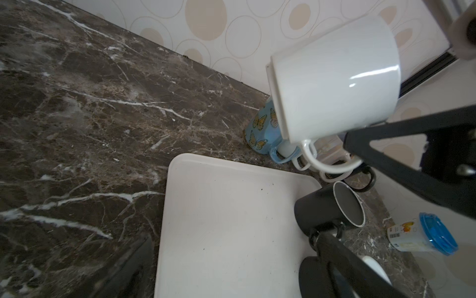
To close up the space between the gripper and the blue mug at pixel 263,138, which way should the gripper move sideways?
right
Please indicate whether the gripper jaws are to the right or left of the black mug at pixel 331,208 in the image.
left
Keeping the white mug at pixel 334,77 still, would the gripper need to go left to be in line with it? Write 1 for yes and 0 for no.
0
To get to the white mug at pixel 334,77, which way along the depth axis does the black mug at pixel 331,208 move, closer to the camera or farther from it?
closer
